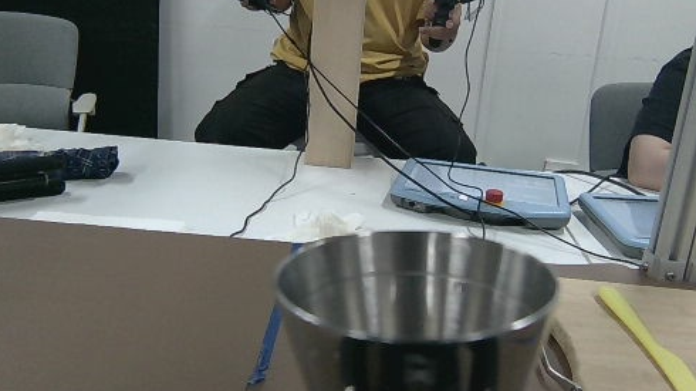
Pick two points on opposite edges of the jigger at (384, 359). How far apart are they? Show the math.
Real size ≈ 8.5 cm
Opposite edges: (297, 359), (537, 359)
Apparent size = 537 - 297 = 240 px
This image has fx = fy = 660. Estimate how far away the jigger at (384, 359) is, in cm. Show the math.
Depth = focal length × real size / apparent size = 660 × 8.5 / 240 = 23.4 cm
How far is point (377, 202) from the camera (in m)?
1.127
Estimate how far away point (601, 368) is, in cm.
48.7
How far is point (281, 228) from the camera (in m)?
0.994
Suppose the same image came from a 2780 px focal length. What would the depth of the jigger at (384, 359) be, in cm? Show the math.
Depth = focal length × real size / apparent size = 2780 × 8.5 / 240 = 98.5 cm
